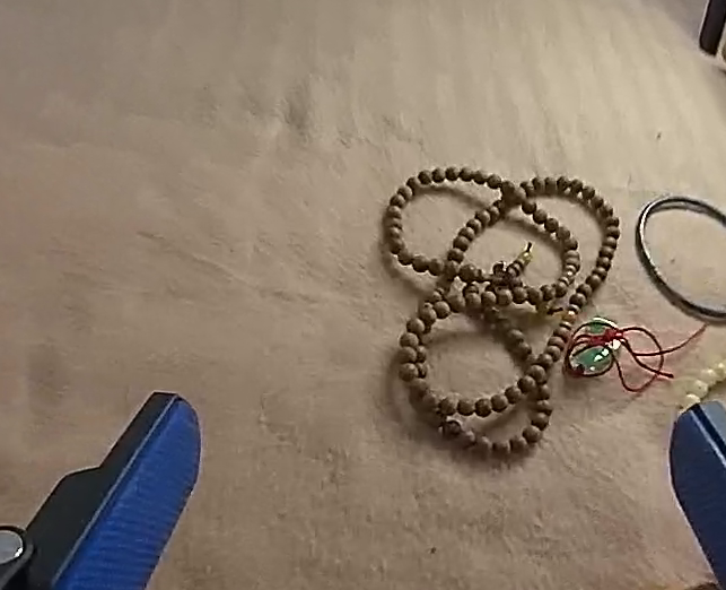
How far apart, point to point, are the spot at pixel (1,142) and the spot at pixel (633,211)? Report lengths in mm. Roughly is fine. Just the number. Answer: 298
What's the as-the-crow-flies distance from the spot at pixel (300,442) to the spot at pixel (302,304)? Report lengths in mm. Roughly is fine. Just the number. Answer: 55
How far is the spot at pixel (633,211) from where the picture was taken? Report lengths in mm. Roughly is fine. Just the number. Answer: 313
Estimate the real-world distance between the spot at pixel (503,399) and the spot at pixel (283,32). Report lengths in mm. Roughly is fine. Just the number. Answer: 227
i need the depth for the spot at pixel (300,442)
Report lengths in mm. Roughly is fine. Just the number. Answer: 234
